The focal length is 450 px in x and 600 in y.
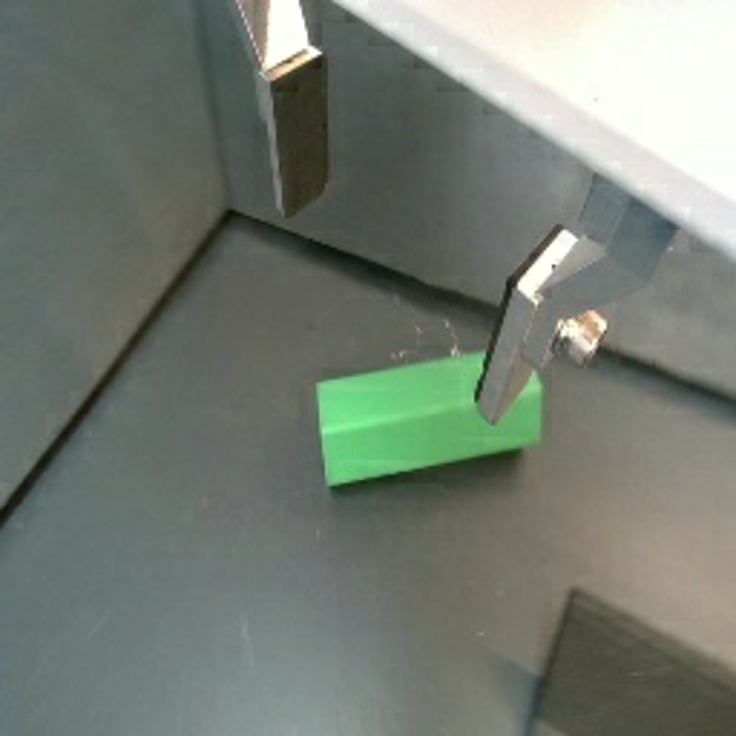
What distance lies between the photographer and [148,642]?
0.194m

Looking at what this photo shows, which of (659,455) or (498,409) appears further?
(659,455)

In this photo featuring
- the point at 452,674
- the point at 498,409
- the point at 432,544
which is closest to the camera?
the point at 498,409

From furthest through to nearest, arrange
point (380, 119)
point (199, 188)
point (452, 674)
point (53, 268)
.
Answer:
point (199, 188) > point (380, 119) > point (53, 268) > point (452, 674)

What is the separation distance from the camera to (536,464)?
22.5 cm

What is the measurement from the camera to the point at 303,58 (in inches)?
4.76

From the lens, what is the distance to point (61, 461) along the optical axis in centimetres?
23.8

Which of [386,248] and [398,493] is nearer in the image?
[398,493]

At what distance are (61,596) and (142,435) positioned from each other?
67 mm

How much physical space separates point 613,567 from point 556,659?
0.056 metres

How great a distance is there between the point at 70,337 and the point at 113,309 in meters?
0.026

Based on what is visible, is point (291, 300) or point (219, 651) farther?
point (291, 300)

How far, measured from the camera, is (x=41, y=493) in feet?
0.754

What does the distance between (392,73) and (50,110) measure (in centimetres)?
19.7

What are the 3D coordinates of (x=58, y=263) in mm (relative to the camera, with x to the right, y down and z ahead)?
(-166, -45, 246)

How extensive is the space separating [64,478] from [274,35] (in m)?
0.205

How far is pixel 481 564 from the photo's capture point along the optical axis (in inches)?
7.98

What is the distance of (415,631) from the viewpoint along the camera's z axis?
19.1 centimetres

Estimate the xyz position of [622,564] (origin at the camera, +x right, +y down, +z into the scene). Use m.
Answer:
(0.118, 0.065, 0.199)

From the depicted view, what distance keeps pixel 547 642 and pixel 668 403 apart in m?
0.123

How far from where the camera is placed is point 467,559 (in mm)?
204

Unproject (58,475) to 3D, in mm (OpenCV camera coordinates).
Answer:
(-158, 41, 234)

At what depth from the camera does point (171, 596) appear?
0.203 meters
